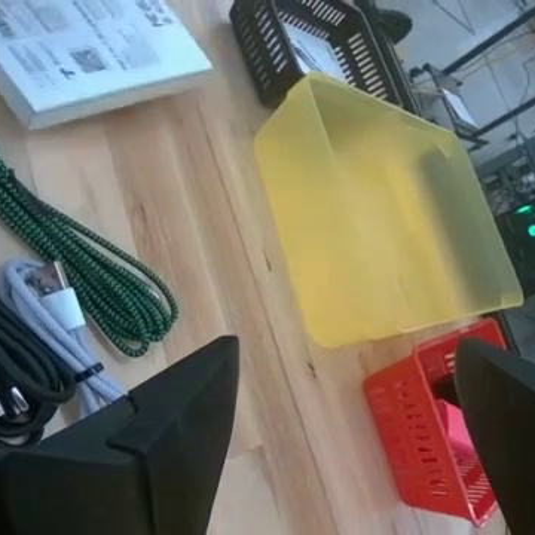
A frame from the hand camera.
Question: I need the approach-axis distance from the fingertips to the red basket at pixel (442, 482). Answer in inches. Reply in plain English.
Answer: Along the tool axis, the red basket at pixel (442, 482) sits beyond the tool tip by 5.5in.

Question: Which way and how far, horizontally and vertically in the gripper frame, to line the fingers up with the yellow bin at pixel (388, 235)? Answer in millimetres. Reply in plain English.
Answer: The in-plane displacement from the gripper axis to the yellow bin at pixel (388, 235) amounts to 69mm to the right and 75mm down.

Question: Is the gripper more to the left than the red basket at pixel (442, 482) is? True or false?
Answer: True

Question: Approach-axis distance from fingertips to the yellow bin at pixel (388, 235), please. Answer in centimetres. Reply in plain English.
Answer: The approach-axis offset between the TCP and the yellow bin at pixel (388, 235) is 34.5cm.

